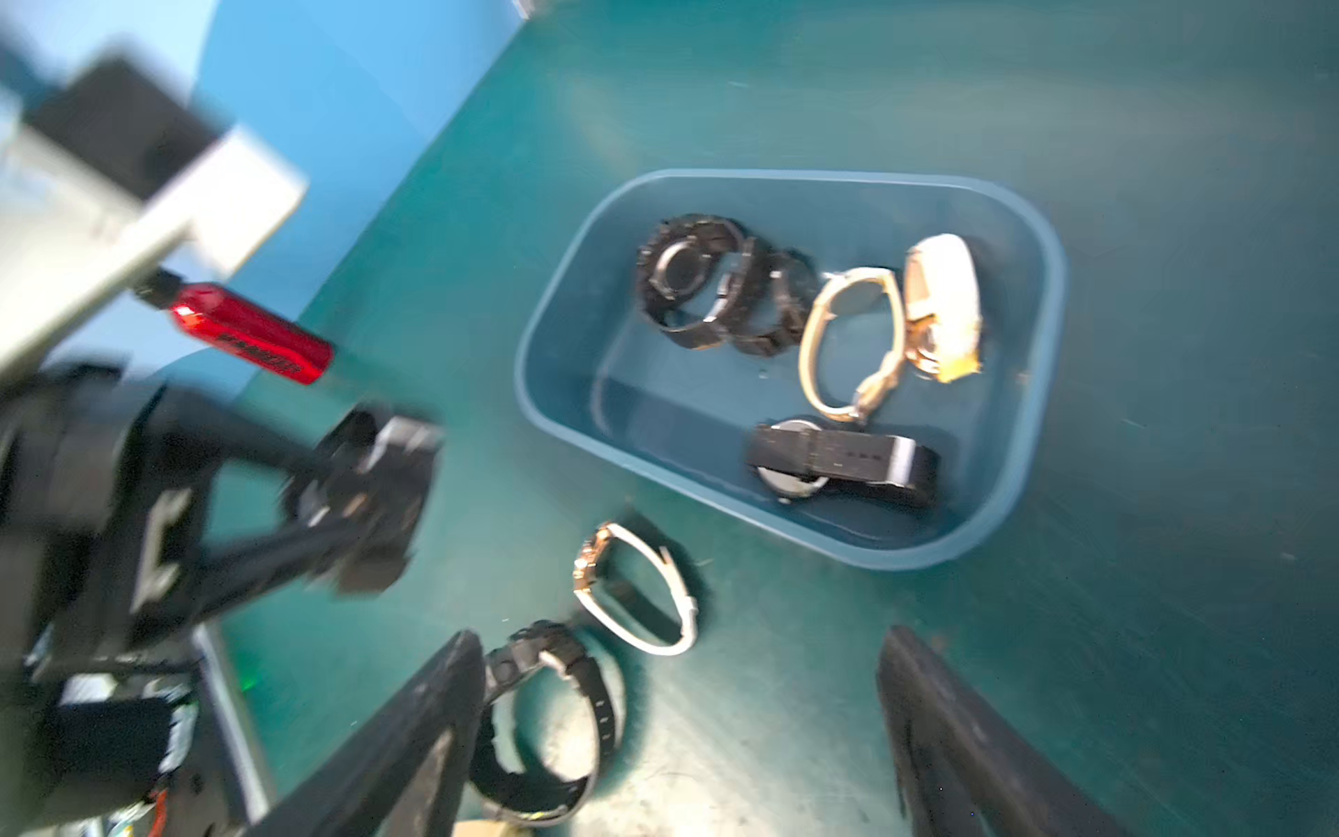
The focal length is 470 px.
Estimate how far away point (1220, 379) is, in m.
0.197
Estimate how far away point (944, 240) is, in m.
0.203
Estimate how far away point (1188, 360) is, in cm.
20.4
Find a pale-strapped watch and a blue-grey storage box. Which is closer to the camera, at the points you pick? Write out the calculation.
Pale-strapped watch: pixel (611, 533), depth ≈ 26.1 cm
Blue-grey storage box: pixel (662, 408), depth ≈ 29.5 cm
Compare the depths: 26.1 < 29.5
Answer: pale-strapped watch
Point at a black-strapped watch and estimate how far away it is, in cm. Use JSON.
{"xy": [788, 271], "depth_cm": 25.4}
